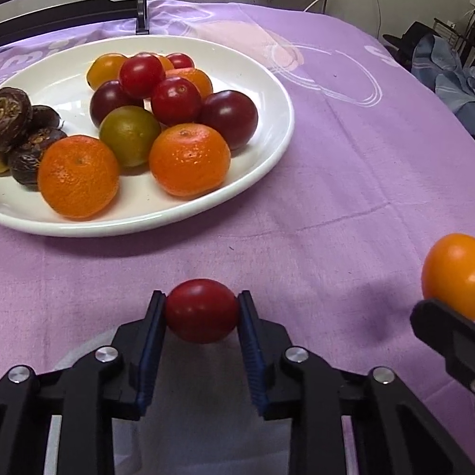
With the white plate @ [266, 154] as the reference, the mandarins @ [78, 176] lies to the left in the picture.
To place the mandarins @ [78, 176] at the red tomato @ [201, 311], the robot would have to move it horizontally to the right in the image.
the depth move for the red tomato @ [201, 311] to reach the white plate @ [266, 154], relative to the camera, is farther
